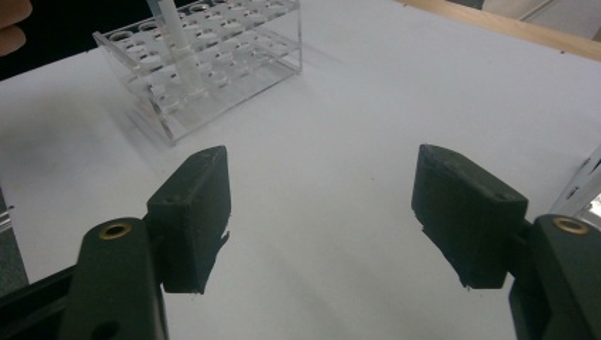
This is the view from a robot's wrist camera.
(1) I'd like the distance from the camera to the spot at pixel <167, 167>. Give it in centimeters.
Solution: 24.3 cm
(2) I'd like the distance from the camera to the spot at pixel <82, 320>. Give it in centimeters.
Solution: 4.7 cm
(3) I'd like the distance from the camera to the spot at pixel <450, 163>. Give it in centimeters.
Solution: 8.5 cm
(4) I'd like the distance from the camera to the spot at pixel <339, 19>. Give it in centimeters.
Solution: 40.9 cm
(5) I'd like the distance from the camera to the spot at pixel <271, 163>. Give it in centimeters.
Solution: 24.2 cm
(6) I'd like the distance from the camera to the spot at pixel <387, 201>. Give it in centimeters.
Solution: 21.3 cm
